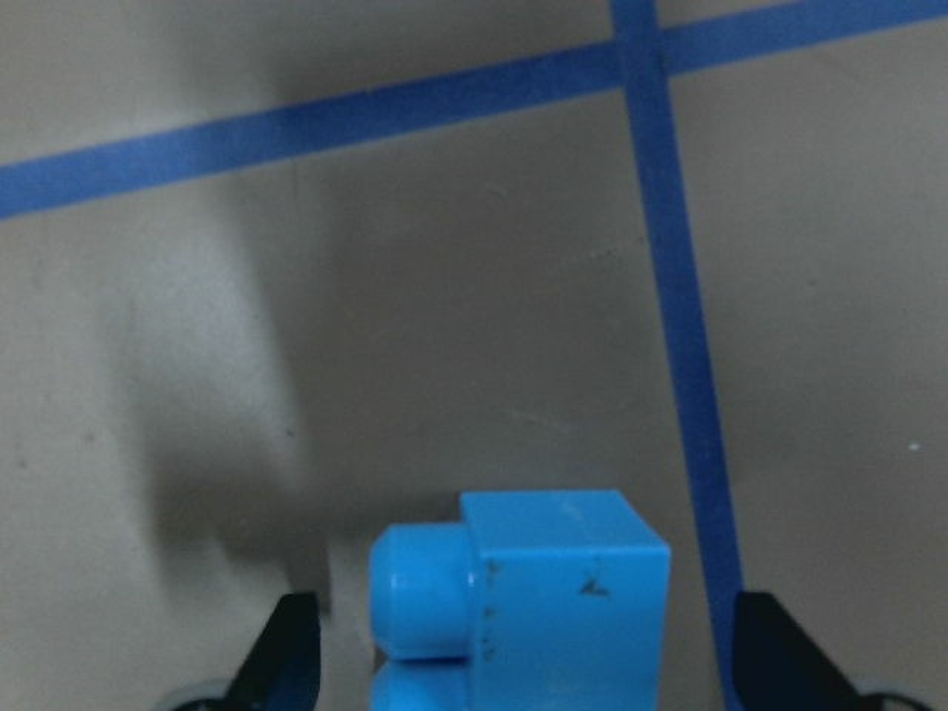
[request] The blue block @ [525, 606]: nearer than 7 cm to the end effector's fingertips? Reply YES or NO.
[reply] YES
